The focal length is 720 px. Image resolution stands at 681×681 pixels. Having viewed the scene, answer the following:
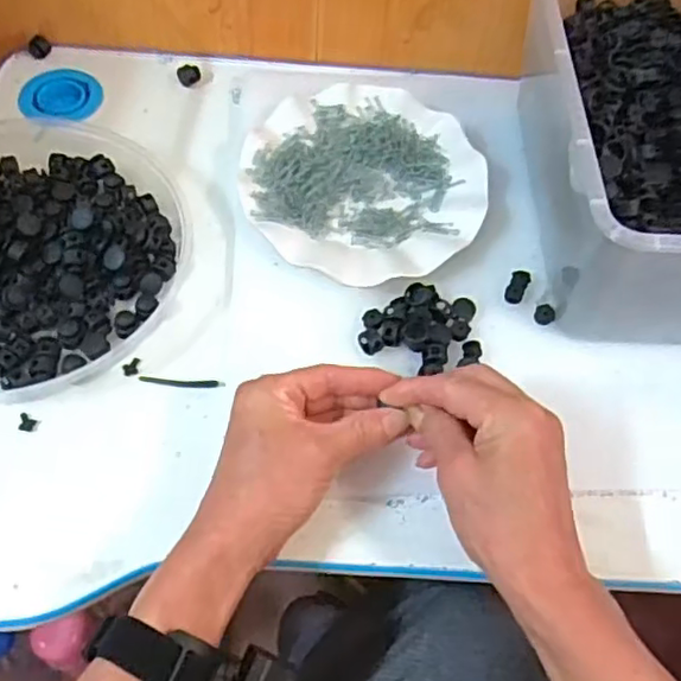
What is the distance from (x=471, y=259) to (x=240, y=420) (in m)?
0.23

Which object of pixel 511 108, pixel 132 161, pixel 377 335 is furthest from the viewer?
pixel 511 108

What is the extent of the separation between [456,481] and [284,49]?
1.427ft

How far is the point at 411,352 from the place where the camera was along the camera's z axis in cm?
48.7

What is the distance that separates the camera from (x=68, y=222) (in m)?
0.51

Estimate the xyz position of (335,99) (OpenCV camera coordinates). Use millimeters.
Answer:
(-4, -195, 583)

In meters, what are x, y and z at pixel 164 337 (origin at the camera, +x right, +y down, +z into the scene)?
(-0.121, -0.002, 0.497)

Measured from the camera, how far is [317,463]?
1.275ft

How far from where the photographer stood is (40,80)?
62.1 centimetres

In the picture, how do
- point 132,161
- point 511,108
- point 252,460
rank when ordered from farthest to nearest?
point 511,108
point 132,161
point 252,460

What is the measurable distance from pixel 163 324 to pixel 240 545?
19.0cm

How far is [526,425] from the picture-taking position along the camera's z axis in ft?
1.20

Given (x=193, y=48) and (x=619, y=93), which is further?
(x=193, y=48)

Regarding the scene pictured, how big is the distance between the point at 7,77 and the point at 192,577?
48.2 cm

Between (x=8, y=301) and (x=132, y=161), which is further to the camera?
(x=132, y=161)

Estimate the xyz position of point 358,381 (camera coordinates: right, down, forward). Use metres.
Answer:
(0.011, 0.024, 0.422)

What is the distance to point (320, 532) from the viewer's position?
43.3cm

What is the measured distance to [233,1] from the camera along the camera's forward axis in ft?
1.97

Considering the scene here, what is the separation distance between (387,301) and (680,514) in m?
0.23

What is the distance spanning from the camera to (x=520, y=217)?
1.846ft

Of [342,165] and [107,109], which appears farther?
[107,109]

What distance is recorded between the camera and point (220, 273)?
0.53 m

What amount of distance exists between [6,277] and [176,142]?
188mm
